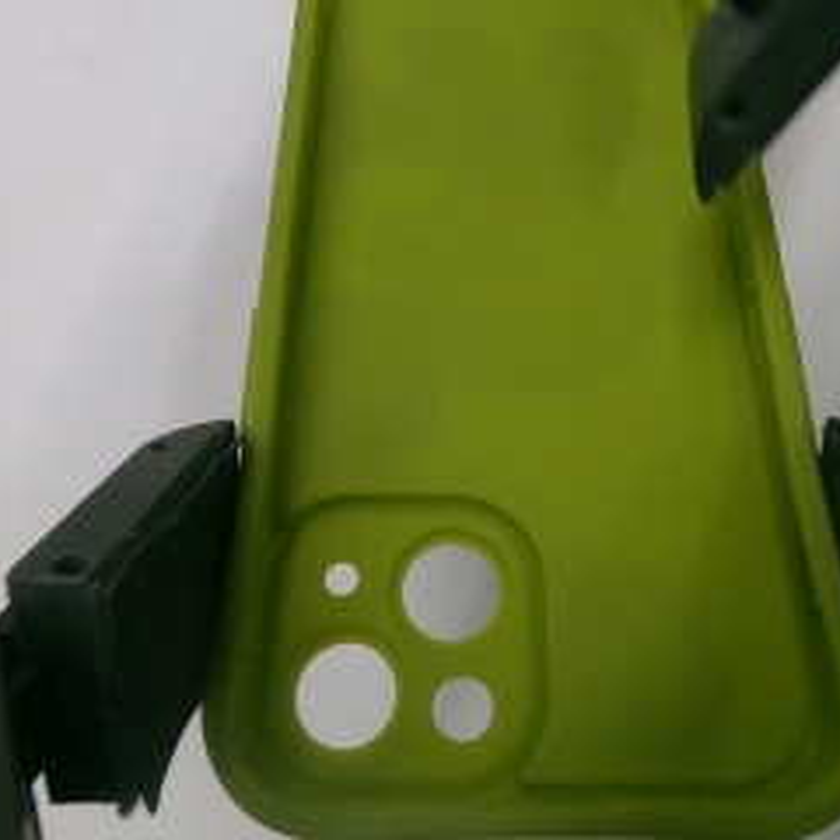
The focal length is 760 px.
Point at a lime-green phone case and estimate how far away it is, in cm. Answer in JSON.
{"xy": [523, 404], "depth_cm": 9.7}
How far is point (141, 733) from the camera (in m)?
0.068
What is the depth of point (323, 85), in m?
0.123
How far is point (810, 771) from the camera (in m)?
0.078
